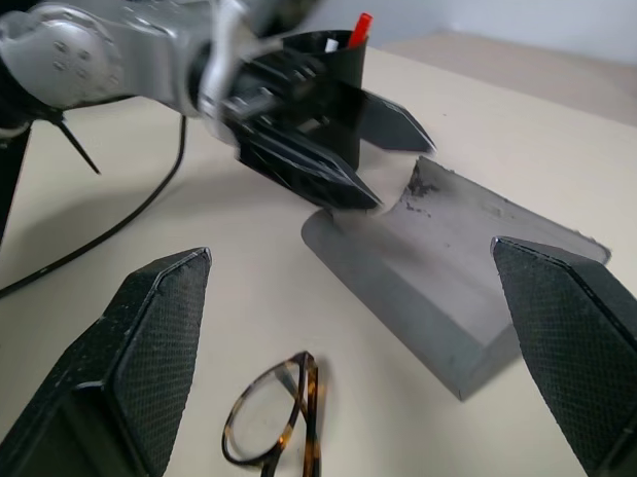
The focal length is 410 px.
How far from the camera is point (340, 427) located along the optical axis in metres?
0.191

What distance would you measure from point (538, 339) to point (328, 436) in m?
0.133

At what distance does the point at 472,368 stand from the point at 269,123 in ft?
0.506

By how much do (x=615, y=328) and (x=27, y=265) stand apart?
379 millimetres

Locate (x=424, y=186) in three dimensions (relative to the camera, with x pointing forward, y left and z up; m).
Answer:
(0.311, -0.081, 0.040)

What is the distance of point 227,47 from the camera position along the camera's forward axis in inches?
7.71

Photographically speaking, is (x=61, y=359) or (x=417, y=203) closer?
(x=61, y=359)

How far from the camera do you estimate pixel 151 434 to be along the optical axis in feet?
0.214

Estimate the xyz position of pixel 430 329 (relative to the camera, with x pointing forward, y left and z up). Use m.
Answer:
(0.208, -0.057, -0.047)

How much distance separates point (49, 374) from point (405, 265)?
0.235 m

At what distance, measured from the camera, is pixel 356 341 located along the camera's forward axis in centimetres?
22.8

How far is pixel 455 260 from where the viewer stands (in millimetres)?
269

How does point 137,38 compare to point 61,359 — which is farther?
point 137,38

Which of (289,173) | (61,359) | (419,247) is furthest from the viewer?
(419,247)

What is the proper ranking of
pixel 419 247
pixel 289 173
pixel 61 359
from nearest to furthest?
pixel 61 359 → pixel 289 173 → pixel 419 247

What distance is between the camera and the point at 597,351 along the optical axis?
0.066 meters

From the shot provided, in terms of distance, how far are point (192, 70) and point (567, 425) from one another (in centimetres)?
22.3

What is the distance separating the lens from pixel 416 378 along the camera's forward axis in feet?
0.676

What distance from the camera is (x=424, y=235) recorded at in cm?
29.1

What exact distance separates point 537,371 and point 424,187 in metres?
0.240

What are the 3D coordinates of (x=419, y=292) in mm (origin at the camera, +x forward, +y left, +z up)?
(240, -59, -32)

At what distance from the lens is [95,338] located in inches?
2.43

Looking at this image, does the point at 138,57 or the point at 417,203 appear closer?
the point at 138,57
